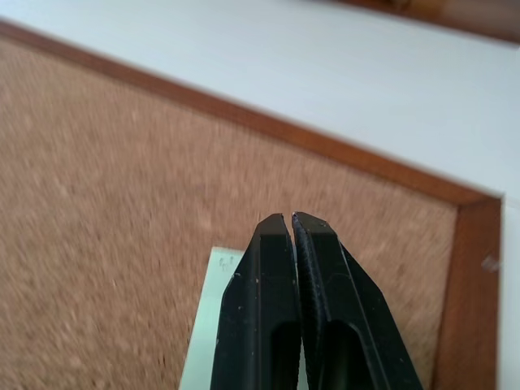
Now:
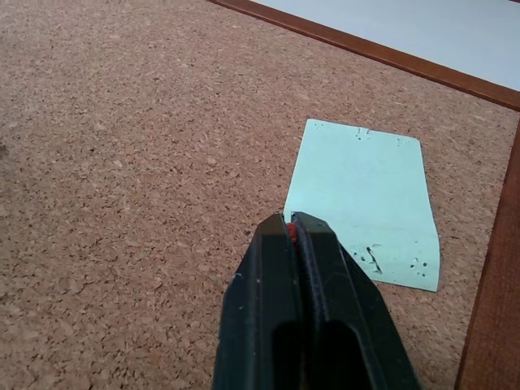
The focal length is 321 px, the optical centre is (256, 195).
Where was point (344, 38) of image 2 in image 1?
[262, 120]
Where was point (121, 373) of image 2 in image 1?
out of view
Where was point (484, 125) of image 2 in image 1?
[417, 237]
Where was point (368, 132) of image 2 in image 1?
hidden
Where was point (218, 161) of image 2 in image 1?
[83, 361]
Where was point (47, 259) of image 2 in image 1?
out of view
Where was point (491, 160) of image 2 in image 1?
[424, 296]
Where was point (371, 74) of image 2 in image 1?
[290, 172]
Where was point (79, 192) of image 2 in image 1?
out of view
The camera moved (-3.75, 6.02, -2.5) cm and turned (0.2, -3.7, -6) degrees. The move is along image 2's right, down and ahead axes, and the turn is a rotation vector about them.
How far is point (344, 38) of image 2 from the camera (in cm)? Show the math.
Match in image 1: (262, 120)
Lens distortion: small
Corrected for the turn = (262, 120) rotated by (-0.2, 3.7, 6) degrees = (291, 123)
Shift in y = 123 - 38 = 85 px
Pixels from centre = 123 - 195 = -72 px
Depth = (focal length · move down - pixels from centre · move ahead) / shift = (321 · 6.02 - (-72) · (-2.5)) / 85 = (1932.42 - 180) / 85 = 1752.42 / 85 = 20.6 cm
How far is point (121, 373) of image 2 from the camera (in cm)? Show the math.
Match in image 1: out of view, so can't triangulate
Estimated depth ≈ 7.8 cm
